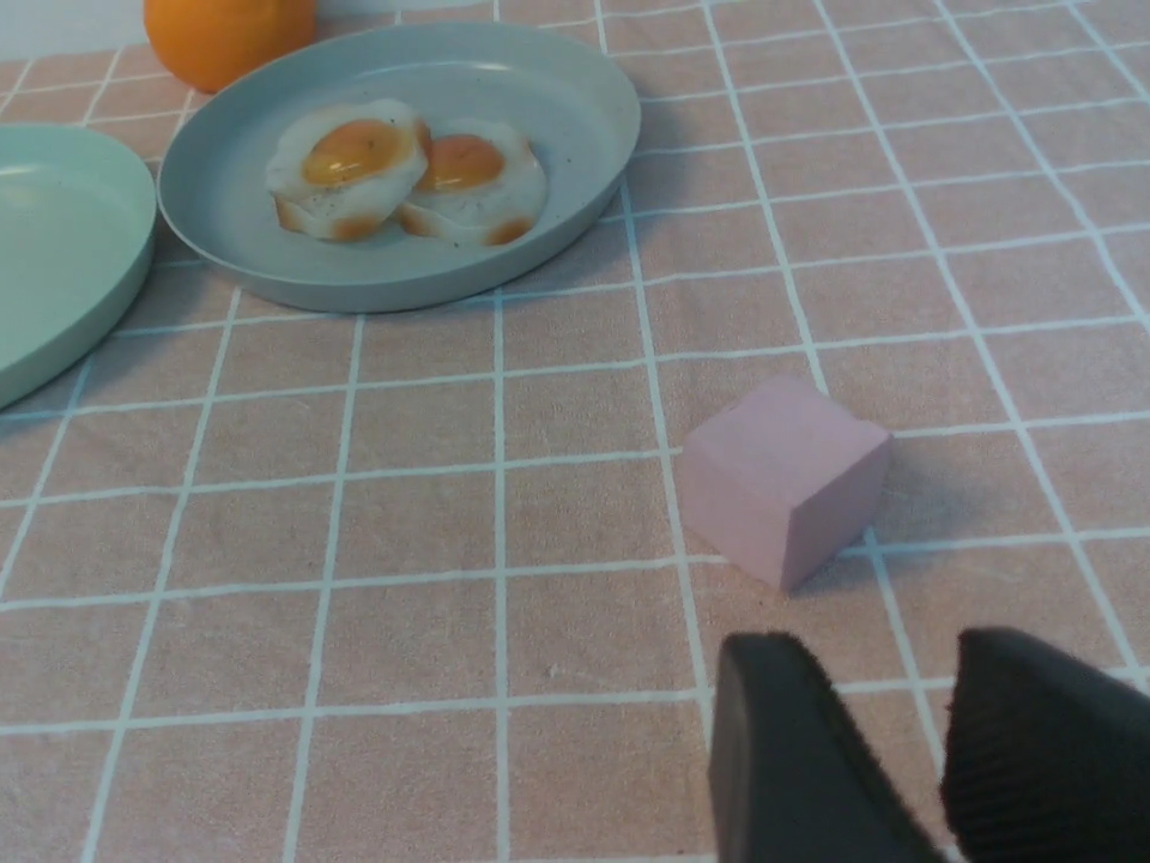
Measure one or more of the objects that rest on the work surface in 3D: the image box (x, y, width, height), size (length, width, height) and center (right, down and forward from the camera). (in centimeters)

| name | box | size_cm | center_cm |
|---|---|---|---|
| pink cube | [677, 376, 214, 215] | [3.7, 3.5, 3.6] | [5.1, 1.6, 28.0] |

